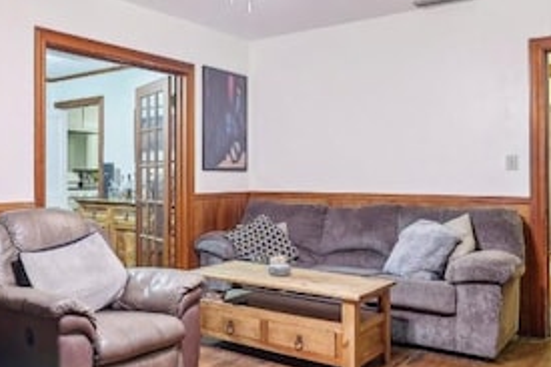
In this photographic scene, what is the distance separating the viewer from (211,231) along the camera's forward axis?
5.00 meters

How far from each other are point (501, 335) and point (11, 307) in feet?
9.79

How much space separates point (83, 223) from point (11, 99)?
89cm

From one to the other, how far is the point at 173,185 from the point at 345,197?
4.91ft

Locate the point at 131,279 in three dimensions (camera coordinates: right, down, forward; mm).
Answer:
(-774, 514, 2983)

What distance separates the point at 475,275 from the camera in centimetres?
387

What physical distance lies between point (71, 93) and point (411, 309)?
4.93 meters

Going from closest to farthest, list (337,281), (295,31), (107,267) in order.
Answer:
1. (107,267)
2. (337,281)
3. (295,31)

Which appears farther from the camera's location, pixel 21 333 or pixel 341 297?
pixel 341 297

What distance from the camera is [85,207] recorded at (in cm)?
641

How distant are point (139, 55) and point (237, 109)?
4.55 feet

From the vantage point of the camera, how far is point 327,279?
370cm

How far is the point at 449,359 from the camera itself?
3951 mm

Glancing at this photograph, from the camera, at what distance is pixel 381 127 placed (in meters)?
5.06

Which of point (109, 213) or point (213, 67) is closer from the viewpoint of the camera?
point (213, 67)

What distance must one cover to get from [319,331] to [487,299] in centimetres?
109

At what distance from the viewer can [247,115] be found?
5566 millimetres

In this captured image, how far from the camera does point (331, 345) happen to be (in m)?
3.41

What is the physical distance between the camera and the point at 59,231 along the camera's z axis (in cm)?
293

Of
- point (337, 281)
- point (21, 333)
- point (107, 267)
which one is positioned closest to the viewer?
point (21, 333)

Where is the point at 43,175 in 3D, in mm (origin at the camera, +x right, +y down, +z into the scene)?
(-1475, -51, 3426)

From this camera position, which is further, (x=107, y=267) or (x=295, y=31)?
(x=295, y=31)

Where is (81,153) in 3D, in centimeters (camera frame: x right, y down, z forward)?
(-265, -41, 746)
